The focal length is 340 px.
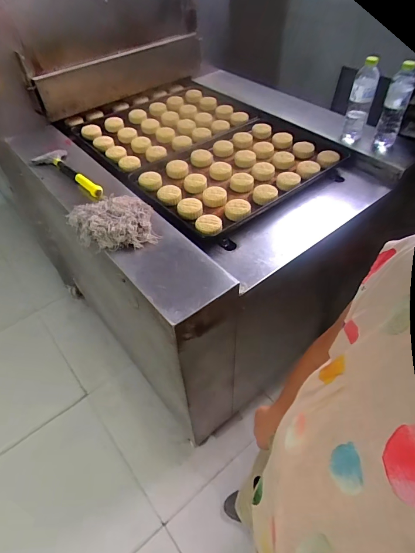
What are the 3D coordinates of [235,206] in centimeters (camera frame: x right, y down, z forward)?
(7.7, -19.0, 93.0)

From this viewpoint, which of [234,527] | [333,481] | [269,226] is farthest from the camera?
[234,527]

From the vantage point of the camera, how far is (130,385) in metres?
1.480

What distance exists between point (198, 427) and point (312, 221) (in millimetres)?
788

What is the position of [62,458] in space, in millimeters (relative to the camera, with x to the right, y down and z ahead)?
(-562, 708, 1327)

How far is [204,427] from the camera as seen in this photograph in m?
1.222

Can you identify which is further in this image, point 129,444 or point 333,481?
point 129,444

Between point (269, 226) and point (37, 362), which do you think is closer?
point (269, 226)

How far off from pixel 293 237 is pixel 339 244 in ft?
0.447

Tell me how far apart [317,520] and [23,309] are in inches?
73.41

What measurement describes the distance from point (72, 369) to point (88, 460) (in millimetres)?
417

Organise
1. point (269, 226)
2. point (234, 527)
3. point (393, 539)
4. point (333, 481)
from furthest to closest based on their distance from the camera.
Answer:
point (234, 527) → point (269, 226) → point (333, 481) → point (393, 539)

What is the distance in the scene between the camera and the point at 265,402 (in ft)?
4.840

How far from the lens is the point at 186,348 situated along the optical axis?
0.761 metres

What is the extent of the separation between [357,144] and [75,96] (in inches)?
40.00

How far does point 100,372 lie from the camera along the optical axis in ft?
5.103

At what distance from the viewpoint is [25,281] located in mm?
1829

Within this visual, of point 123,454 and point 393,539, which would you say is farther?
point 123,454

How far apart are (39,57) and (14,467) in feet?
4.910

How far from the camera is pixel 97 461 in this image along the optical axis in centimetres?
131.1

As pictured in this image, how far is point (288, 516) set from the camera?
0.299m

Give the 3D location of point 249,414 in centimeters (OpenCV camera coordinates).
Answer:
(17.6, 58.0, 143.9)

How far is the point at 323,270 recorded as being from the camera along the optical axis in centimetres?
103.5
